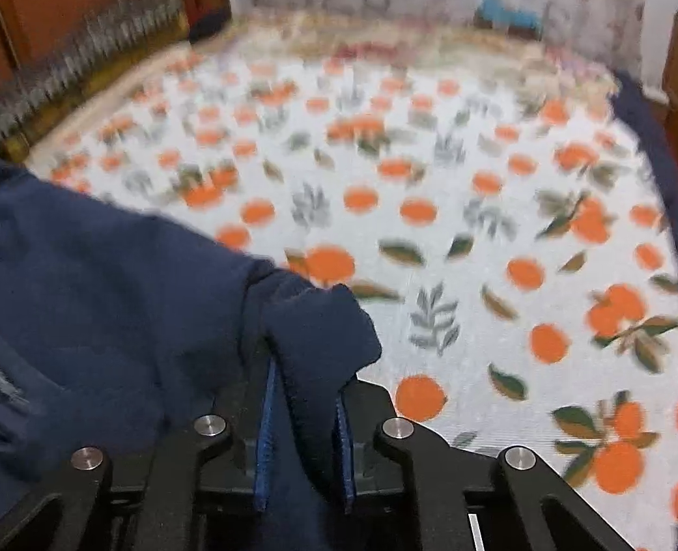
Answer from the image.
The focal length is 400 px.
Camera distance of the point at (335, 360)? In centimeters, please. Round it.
10
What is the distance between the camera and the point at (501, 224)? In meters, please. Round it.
0.21
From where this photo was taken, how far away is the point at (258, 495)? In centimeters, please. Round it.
7
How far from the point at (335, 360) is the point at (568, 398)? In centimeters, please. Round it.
11
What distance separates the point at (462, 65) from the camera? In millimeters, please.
977
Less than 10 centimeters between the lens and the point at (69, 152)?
no
